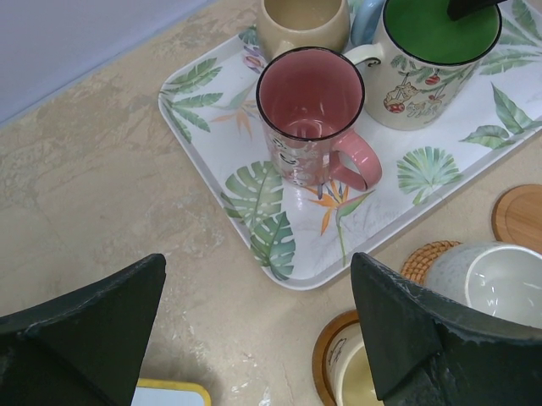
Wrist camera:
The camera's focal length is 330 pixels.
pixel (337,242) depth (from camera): 35 cm
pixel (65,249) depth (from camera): 37 cm
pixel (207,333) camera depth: 34 cm
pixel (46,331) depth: 7 cm
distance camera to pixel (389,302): 10 cm
